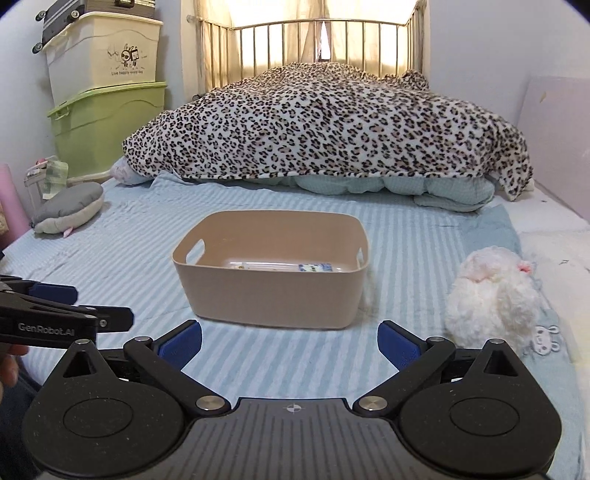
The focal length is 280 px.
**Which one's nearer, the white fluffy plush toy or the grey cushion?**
The white fluffy plush toy.

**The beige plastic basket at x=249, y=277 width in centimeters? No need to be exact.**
Approximately 27 centimetres.

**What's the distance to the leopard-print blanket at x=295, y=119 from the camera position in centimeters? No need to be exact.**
Approximately 78 centimetres.

